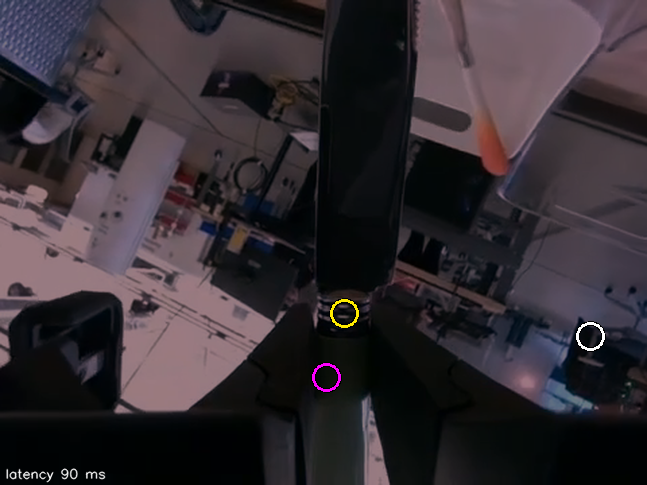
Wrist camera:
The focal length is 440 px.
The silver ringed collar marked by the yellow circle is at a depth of 0.3 ft.
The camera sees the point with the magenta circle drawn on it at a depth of 0.3 ft.
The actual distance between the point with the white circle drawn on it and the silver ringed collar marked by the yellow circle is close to 14.5 ft.
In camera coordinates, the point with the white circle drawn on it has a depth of 12.5 ft.
